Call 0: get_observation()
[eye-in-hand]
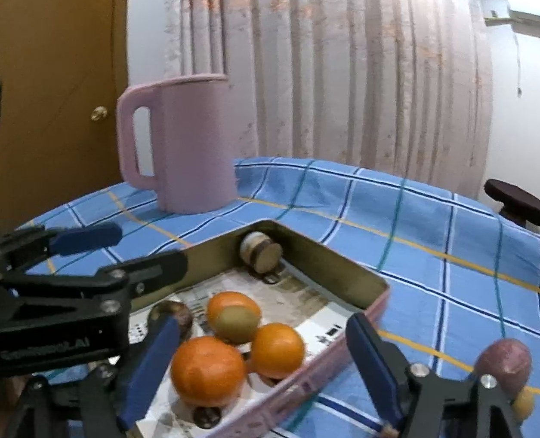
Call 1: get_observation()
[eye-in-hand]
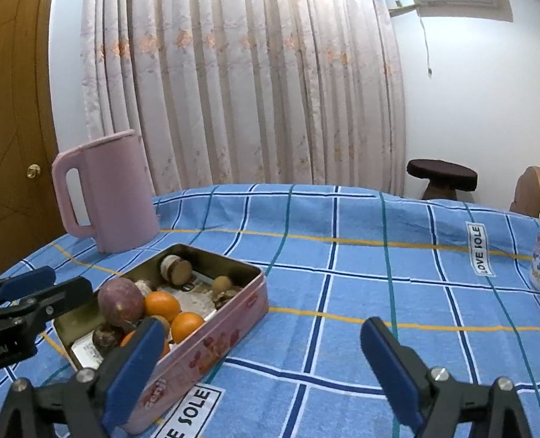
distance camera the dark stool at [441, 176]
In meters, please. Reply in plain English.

About 1.671 metres.

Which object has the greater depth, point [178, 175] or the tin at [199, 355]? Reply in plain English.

That's point [178, 175].

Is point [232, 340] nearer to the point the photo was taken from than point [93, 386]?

no

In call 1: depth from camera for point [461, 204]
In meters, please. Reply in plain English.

Roughly 0.349 metres from the viewpoint.

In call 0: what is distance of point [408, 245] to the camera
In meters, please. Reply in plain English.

The depth is 0.298 metres.

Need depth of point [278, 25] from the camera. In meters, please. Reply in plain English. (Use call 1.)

It's about 1.177 metres away.

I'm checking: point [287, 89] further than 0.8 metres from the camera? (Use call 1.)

yes

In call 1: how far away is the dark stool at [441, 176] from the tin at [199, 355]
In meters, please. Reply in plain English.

About 2.056 metres apart.

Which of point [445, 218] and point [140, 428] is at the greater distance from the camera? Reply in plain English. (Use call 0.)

I'd go with point [445, 218].

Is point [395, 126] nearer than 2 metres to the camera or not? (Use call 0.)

yes

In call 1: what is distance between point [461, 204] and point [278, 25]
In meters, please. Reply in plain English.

I'd say 1.366 metres.

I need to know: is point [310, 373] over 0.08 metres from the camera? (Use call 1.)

yes

